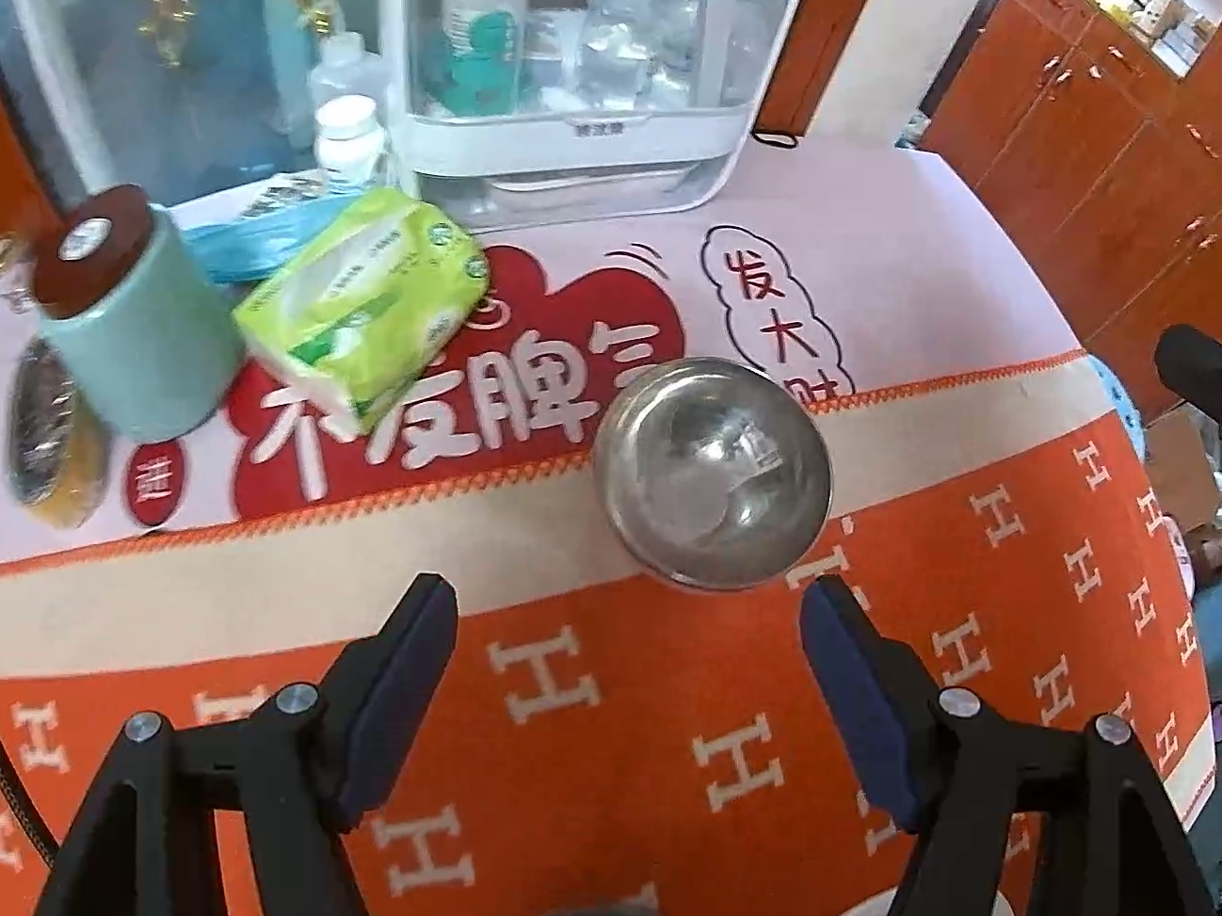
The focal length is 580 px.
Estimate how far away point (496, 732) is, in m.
0.26
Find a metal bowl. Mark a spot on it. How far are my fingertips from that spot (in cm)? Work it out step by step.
Where the fingertips would meet: pixel (620, 586), depth ≈ 13.1 cm
Metal bowl: pixel (712, 470), depth ≈ 30.6 cm
Ahead = object depth - fingertip depth = 30.6 - 13.1 = 17.5 cm
Right of the fingertips ≈ 4.8 cm
Down from the fingertips ≈ -1.6 cm
Straight-line distance = sqrt(ahead^2 + right^2 + down^2) = sqrt(17.5^2 + 4.8^2 + (-1.6)^2) = 18.2 cm
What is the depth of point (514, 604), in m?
0.29
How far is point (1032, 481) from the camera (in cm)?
39.6
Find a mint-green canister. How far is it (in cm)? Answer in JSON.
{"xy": [147, 338], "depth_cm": 22.8}
